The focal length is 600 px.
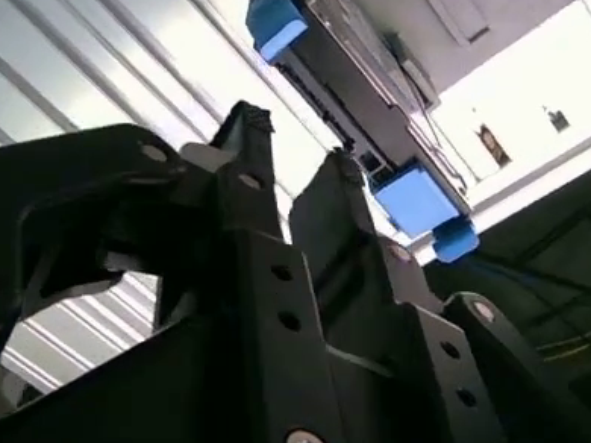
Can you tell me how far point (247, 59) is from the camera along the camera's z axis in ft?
1.159

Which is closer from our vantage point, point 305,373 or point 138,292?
point 305,373

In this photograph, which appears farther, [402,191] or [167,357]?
[402,191]

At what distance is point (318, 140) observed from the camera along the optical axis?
386 mm

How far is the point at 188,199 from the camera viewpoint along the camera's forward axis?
106 millimetres

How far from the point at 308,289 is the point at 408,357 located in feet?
0.064

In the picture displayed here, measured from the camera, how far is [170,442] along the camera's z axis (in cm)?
6.7

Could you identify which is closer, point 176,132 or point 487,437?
point 487,437

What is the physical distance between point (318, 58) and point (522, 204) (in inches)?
10.62

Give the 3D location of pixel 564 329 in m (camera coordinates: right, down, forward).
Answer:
(0.682, 0.274, 1.591)

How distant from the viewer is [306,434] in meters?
0.067

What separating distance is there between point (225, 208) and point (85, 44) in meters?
0.286

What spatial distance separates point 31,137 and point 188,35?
12.8cm

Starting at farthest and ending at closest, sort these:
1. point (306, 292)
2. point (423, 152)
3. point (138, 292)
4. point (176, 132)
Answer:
point (138, 292) → point (176, 132) → point (423, 152) → point (306, 292)

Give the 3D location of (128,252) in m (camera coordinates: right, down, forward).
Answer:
(-0.030, 0.005, 0.105)

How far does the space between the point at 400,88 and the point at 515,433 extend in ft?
0.537

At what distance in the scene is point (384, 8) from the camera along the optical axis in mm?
328

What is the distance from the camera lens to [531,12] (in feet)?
1.093

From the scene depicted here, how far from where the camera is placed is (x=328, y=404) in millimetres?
72

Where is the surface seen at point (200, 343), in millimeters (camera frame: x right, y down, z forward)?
(-13, 16, 81)

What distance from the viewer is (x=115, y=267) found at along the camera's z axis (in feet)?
0.343

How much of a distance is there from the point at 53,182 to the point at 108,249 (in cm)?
2.0

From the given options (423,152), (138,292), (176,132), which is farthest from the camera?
(138,292)
